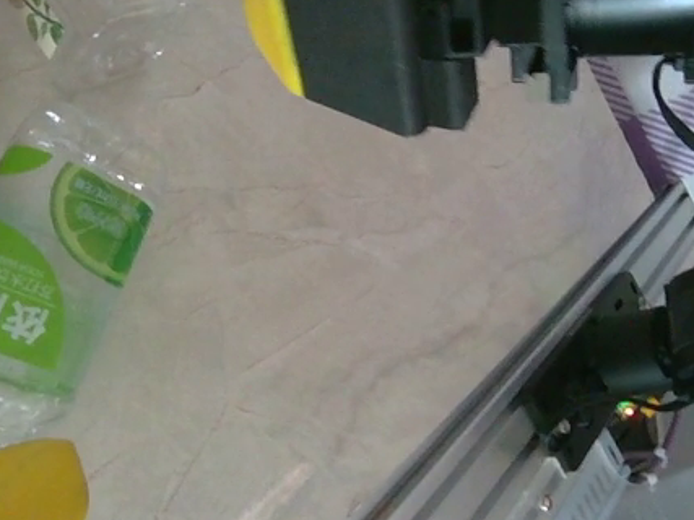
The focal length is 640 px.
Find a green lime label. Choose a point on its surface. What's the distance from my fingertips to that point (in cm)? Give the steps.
Where the fingertips would meet: at (404, 472), depth ≈ 9.3 cm
Green lime label: at (103, 220), depth ≈ 23.3 cm
Ahead = object depth - fingertip depth = 23.3 - 9.3 = 14.0 cm
Right of the fingertips ≈ -10.9 cm
Down from the fingertips ≈ -3.9 cm
Straight-line distance = sqrt(ahead^2 + right^2 + down^2) = sqrt(14.0^2 + (-10.9)^2 + (-3.9)^2) = 18.2 cm
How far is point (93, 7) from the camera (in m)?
0.313
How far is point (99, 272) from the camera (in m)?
0.228
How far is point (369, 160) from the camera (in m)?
0.411
